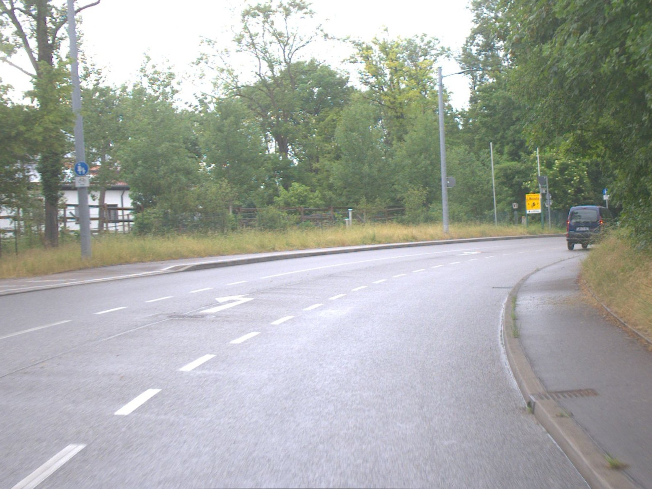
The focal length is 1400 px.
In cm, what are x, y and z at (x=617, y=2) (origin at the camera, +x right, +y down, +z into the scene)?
(354, -292, 1698)

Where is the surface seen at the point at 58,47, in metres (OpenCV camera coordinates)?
(-8.50, -6.22, 44.08)

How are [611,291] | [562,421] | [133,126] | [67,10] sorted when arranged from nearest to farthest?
[562,421], [611,291], [67,10], [133,126]

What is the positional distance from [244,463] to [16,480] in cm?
144

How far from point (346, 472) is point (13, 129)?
95.5ft

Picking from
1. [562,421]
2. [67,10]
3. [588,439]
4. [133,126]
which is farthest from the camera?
[133,126]

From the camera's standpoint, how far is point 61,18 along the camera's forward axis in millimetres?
44441

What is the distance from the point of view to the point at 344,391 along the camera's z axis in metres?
12.2

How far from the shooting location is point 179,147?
5741 centimetres

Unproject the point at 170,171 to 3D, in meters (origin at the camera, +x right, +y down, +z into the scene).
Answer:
(-6.47, -3.01, 57.81)

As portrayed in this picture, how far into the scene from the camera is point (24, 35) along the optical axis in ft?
139

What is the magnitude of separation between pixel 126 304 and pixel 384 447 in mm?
14005

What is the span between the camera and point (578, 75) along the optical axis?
17805 millimetres

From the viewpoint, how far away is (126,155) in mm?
51510

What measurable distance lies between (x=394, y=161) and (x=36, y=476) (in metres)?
71.7

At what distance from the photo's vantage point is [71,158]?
44351 millimetres

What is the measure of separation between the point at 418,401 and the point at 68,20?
3521 cm

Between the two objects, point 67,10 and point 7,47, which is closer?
point 7,47

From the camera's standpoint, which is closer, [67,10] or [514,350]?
[514,350]

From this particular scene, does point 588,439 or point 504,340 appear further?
point 504,340

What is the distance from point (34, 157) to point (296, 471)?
30.3 metres

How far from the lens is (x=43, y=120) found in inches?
1441

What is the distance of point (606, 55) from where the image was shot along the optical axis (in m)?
17.1
